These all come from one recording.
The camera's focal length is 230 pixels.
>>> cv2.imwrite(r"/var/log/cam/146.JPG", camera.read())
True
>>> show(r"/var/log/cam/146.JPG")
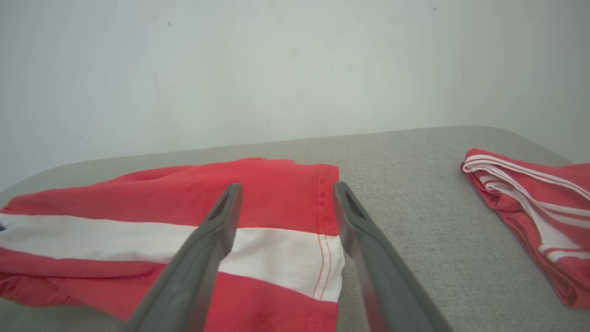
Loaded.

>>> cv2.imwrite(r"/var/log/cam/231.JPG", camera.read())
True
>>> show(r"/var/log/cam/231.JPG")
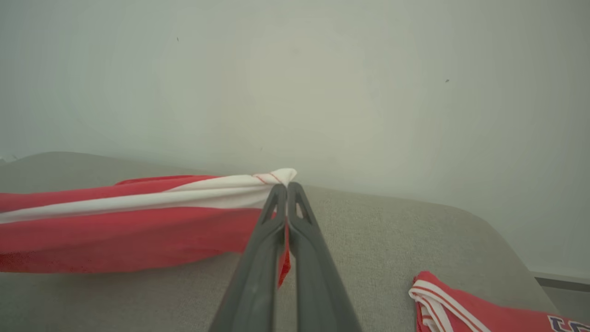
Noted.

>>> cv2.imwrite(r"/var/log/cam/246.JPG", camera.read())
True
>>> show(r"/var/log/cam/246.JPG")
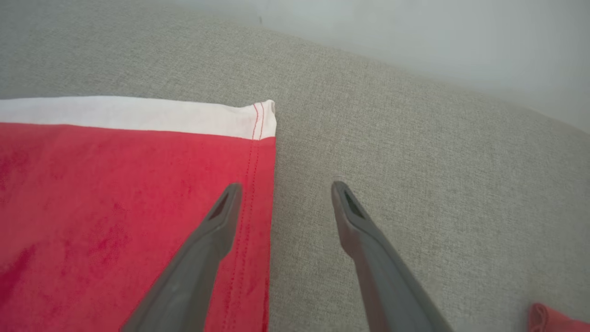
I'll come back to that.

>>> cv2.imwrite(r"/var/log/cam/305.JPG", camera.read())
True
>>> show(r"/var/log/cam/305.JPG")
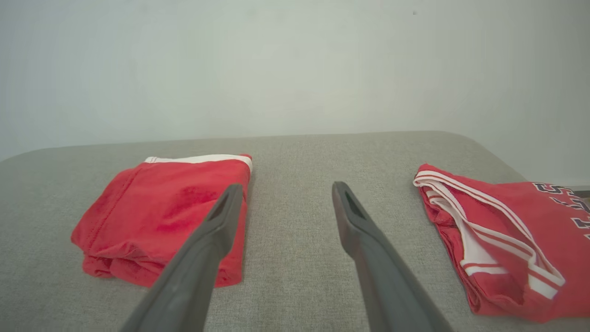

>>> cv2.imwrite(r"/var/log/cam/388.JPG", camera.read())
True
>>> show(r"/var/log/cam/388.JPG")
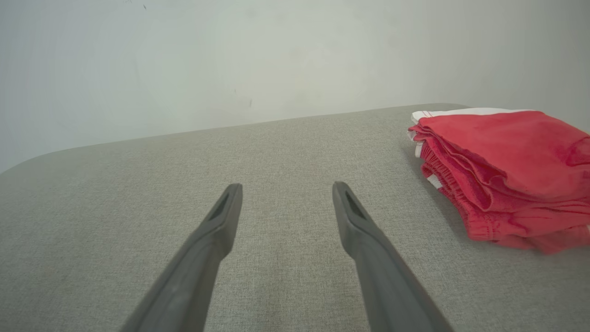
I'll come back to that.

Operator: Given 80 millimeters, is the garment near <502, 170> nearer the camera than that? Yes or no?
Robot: no
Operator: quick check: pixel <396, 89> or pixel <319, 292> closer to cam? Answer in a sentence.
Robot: Pixel <319, 292> is in front.
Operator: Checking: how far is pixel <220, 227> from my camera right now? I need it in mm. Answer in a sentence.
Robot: It's 81 millimeters away.
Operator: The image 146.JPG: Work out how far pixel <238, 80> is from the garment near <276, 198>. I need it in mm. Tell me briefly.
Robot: Approximately 472 millimeters.
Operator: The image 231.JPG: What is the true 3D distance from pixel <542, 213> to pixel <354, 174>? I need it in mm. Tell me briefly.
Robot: Around 486 millimeters, point to point.
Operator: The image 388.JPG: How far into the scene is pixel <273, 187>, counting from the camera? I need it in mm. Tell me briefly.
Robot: Roughly 268 millimeters from the viewpoint.
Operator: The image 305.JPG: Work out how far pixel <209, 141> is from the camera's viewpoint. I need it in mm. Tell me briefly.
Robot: 452 millimeters from the camera.
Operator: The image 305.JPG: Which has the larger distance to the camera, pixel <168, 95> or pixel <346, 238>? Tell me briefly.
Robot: Farther: pixel <168, 95>
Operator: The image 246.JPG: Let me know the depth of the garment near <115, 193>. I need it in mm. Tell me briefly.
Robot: Looks like 148 millimeters.
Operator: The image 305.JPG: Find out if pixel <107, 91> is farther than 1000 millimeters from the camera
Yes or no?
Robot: no
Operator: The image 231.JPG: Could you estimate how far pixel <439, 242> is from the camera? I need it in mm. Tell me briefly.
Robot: About 341 millimeters.
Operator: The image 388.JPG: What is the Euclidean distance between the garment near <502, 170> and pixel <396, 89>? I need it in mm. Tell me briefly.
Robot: roughly 511 millimeters
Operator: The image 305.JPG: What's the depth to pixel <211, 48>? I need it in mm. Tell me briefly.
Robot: Maybe 521 millimeters.
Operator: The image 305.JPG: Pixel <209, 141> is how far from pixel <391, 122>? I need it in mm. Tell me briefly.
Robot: Straight line: 462 millimeters.
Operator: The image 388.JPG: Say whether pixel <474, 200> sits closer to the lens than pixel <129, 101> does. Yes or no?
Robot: yes
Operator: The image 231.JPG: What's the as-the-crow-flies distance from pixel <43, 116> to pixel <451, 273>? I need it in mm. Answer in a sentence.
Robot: They're about 1117 millimeters apart.
